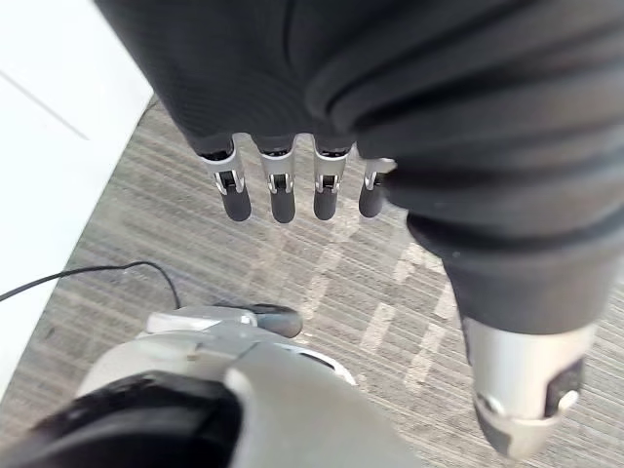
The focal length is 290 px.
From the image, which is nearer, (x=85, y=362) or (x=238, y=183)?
(x=238, y=183)

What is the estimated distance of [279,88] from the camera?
0.07 metres

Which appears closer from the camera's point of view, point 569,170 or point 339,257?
point 569,170

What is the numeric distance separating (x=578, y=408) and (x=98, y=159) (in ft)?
3.80

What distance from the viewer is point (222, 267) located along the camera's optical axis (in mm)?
625

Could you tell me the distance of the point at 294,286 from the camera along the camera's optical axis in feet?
2.09

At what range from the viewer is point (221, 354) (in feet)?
0.50

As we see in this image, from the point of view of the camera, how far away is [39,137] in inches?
15.75

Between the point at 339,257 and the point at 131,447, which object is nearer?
the point at 131,447

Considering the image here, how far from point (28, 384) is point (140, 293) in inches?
11.13

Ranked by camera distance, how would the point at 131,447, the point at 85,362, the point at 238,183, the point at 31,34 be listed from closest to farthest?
the point at 131,447
the point at 238,183
the point at 31,34
the point at 85,362

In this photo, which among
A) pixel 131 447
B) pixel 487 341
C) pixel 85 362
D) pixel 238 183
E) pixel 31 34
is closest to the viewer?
pixel 487 341

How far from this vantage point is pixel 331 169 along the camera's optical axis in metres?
0.17

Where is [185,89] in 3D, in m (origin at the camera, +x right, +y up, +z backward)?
(-0.032, 0.036, -0.070)

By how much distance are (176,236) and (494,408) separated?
0.64 meters

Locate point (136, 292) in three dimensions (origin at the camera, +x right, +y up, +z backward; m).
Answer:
(-0.379, -0.104, -0.608)

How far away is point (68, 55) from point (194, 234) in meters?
0.34

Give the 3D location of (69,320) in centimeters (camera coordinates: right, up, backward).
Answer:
(-50.6, -15.9, -59.4)

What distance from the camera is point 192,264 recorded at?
2.032ft

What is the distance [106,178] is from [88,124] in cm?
12.3

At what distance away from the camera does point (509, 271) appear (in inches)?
2.23

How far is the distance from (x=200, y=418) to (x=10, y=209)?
0.51 m

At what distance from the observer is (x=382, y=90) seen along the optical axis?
0.161 feet
